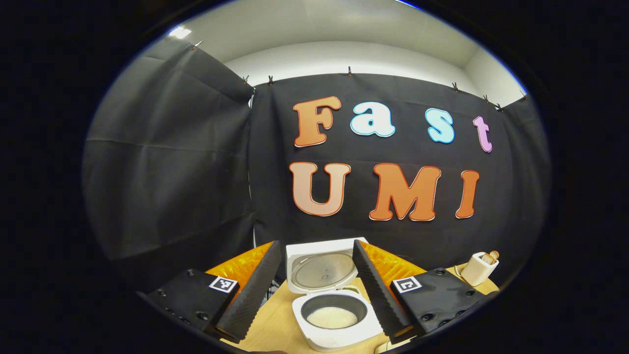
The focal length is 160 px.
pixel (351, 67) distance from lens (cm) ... 82.9
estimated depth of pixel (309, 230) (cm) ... 82.9
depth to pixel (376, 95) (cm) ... 74.6
